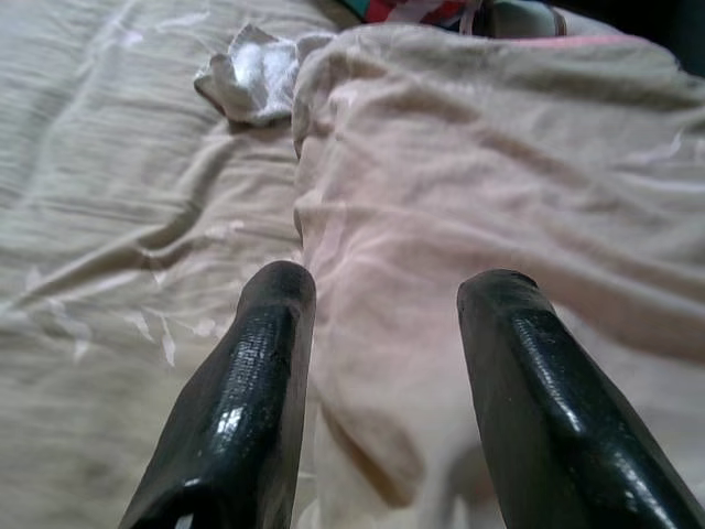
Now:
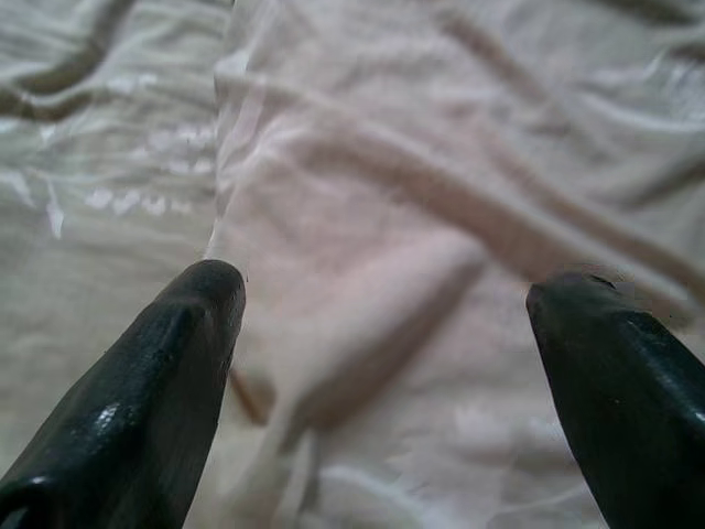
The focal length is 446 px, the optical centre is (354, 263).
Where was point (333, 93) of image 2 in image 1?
[404, 204]
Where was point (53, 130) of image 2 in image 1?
[165, 275]
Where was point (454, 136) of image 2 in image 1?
[516, 222]
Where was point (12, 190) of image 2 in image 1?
[135, 328]
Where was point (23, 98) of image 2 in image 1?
[143, 253]
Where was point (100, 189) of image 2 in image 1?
[204, 319]
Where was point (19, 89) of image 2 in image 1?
[140, 247]
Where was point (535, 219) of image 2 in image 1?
[613, 282]
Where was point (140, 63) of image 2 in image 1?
[229, 213]
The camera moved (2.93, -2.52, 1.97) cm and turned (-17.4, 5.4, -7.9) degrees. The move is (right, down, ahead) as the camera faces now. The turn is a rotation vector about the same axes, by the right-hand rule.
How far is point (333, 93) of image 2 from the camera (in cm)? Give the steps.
Match in image 1: (404, 204)
Lens distortion: small
With the camera's turn undone = (404, 204) rotated by (17.4, -5.4, 7.9) degrees = (382, 62)
Disparity in x = 382 − 333 = 49 px
Pixels from centre = 382 − 354 = 28 px
Depth = (focal length × move right − pixels from centre × move ahead) ÷ disparity = (446 × 2.93 − 28 × 1.97) ÷ 49 = (1306.78 − 55.16) ÷ 49 = 1251.62 ÷ 49 = 25.5 cm
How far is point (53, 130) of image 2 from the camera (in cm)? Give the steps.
Match in image 1: (165, 275)
Lens distortion: small
With the camera's turn undone = (165, 275) rotated by (17.4, -5.4, 7.9) degrees = (112, 101)
Disparity in x = 112 − 53 = 59 px
Pixels from centre = 112 − 354 = -242 px
Depth = (focal length × move right − pixels from centre × move ahead) ÷ disparity = (446 × 2.93 − (-242) × 1.97) ÷ 59 = (1306.78 − (-476.74)) ÷ 59 = 1783.52 ÷ 59 = 30.2 cm
